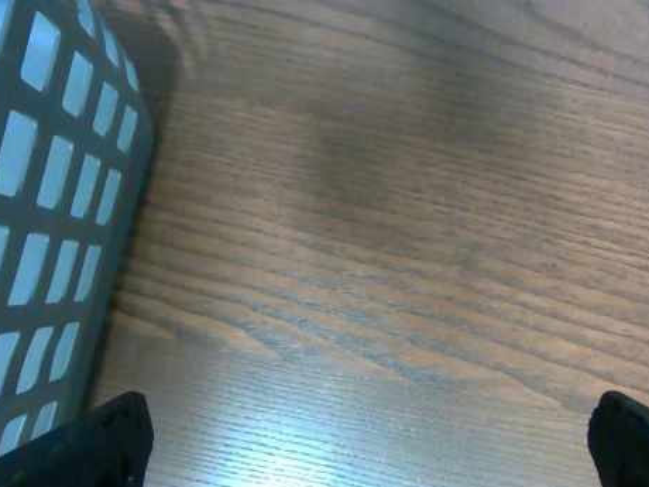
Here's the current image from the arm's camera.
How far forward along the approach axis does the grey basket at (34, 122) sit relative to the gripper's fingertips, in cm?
8.2 centimetres in the pointing direction.
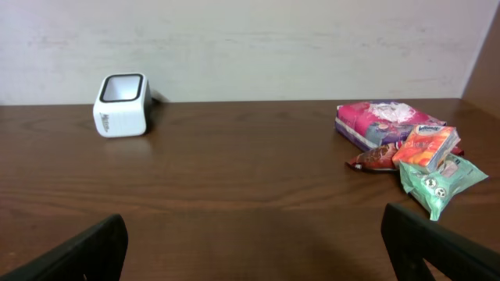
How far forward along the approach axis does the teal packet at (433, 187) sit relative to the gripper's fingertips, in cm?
18.5 centimetres in the pointing direction.
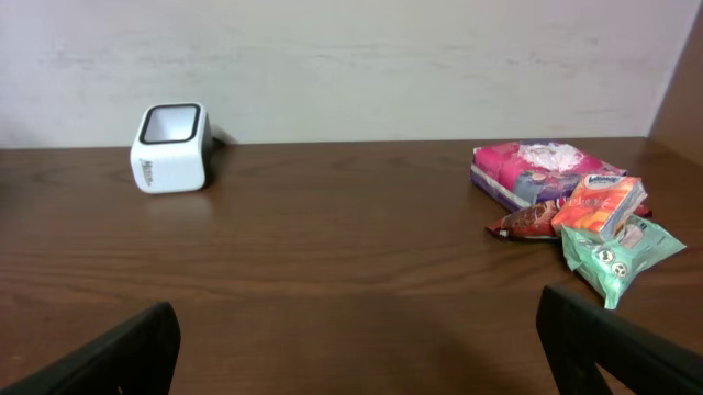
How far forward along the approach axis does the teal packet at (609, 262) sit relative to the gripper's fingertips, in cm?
18.5 centimetres in the pointing direction.
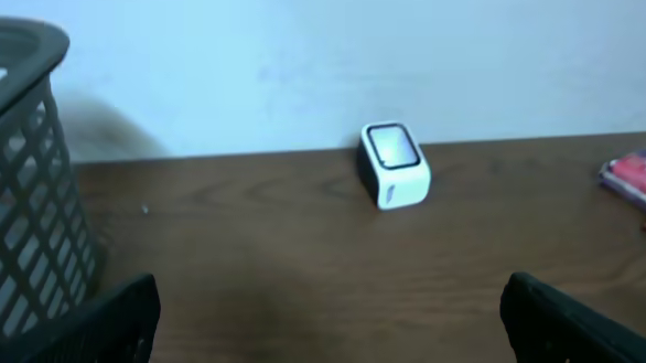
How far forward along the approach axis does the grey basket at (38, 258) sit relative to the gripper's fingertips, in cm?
13.8 centimetres in the pointing direction.
